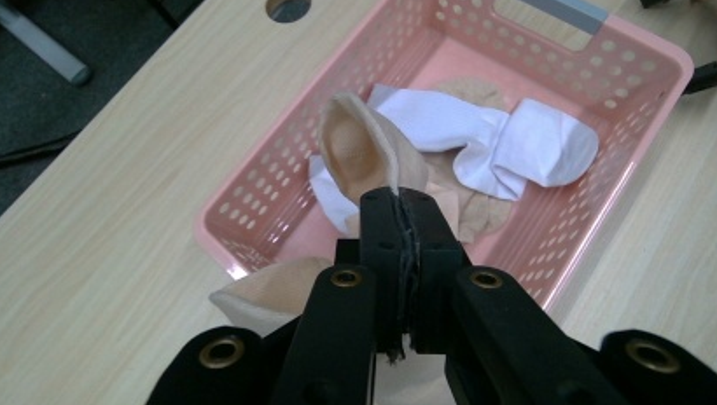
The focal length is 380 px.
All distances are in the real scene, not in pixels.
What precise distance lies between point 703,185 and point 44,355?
0.568 metres

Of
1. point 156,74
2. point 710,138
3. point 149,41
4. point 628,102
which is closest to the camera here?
point 628,102

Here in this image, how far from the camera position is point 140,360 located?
12.30 inches

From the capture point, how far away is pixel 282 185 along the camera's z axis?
318 mm

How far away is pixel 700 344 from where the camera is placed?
27.6cm

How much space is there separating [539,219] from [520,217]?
0.015m

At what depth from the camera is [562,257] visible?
0.232 meters

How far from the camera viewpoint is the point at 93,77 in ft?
3.921

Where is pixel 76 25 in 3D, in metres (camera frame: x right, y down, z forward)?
(-0.938, -0.590, 1.258)

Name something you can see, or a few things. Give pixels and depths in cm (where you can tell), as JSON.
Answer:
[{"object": "white sock", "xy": [508, 144], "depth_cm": 31.1}, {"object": "grey strip", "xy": [555, 11], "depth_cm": 28.0}, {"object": "beige sock", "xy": [362, 152]}]

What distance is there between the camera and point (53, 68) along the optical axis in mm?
1212

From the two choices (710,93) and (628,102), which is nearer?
(628,102)

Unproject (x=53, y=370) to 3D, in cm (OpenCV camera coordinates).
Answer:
(-25.5, 14.1, 31.8)

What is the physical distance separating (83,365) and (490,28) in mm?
449

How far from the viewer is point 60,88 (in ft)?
3.925

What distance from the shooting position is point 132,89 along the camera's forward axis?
1.277 ft

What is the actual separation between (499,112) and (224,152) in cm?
25.2

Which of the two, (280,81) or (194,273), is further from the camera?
(280,81)
